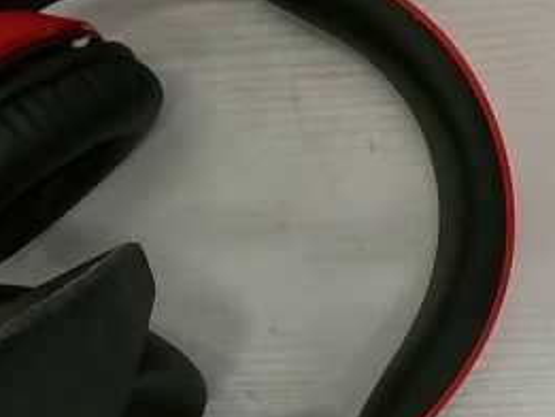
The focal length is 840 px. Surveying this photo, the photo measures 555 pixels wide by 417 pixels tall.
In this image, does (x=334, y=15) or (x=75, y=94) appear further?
(x=334, y=15)

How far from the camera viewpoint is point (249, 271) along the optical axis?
0.28 m

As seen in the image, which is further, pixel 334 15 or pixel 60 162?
pixel 334 15

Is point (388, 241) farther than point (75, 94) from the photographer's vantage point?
Yes

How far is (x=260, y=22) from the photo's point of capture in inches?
10.96

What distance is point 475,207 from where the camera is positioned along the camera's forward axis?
0.25 metres

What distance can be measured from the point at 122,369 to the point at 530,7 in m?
0.19

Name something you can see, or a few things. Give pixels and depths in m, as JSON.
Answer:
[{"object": "headband", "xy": [468, 188], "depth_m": 0.251}]

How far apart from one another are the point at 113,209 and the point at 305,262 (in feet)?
0.22

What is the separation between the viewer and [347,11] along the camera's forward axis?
0.830 feet

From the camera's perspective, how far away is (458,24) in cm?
27.1

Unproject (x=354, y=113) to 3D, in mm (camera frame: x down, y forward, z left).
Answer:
(-32, 277, -26)

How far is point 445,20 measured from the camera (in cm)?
27.1

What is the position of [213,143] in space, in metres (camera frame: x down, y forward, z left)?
(-0.022, 0.283, 0.020)

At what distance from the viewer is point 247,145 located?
0.28 meters

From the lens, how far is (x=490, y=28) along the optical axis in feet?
0.88

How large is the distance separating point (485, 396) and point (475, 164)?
0.272ft
